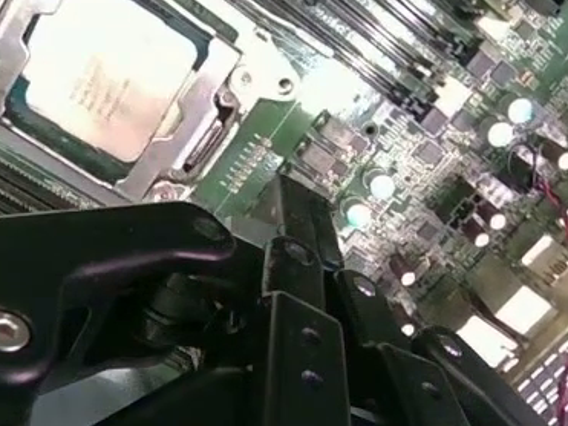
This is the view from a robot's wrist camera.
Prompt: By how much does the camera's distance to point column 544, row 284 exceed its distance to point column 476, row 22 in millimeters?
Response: 36

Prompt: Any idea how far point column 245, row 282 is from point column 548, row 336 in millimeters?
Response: 135

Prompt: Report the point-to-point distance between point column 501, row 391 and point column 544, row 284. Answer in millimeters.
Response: 114

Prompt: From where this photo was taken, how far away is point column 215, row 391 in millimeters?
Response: 84

